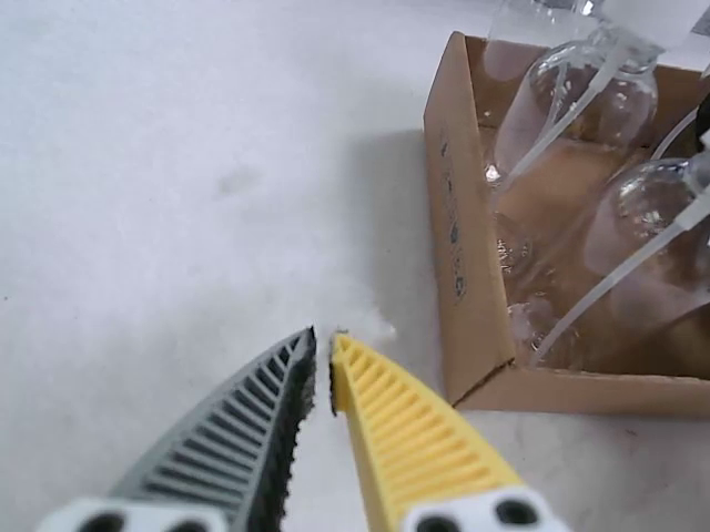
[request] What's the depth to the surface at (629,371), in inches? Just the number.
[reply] 8.0
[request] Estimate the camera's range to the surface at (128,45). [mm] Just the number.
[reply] 298
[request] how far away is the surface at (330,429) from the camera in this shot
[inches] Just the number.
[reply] 7.1
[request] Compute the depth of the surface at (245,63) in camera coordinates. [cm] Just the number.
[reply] 30.4
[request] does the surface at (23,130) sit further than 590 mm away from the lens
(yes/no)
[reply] No
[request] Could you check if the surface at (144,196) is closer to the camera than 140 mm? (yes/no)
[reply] No
